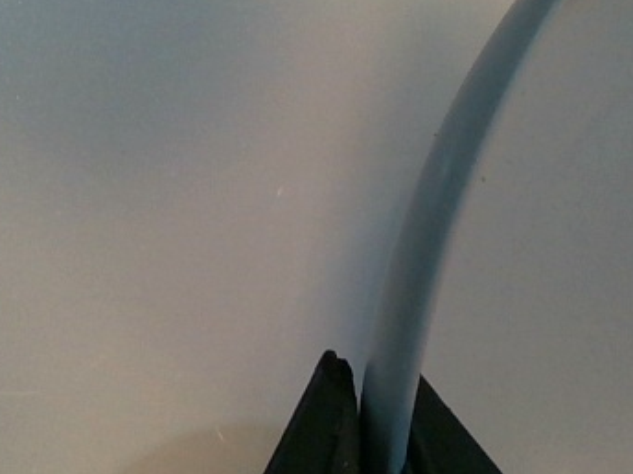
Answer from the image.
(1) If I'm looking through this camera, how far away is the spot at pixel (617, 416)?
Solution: The range from the camera to the spot at pixel (617, 416) is 14.4 cm.
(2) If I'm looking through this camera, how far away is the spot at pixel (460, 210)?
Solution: The range from the camera to the spot at pixel (460, 210) is 8.4 cm.
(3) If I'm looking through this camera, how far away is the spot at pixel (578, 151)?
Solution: The range from the camera to the spot at pixel (578, 151) is 12.8 cm.
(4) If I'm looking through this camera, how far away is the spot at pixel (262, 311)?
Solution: The range from the camera to the spot at pixel (262, 311) is 39.7 cm.
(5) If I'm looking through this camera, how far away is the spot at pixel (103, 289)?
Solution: The range from the camera to the spot at pixel (103, 289) is 34.8 cm.
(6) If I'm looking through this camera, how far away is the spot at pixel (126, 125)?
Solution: The range from the camera to the spot at pixel (126, 125) is 35.8 cm.
